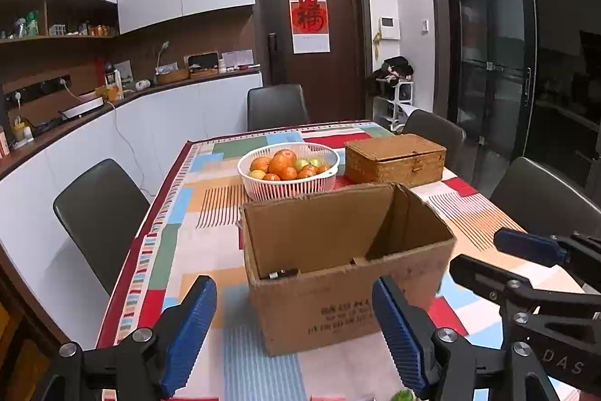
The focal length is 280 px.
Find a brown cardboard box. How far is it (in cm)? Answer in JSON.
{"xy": [382, 228], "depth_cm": 43.3}
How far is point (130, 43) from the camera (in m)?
1.710
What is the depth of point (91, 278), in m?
0.945
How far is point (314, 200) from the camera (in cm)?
38.1
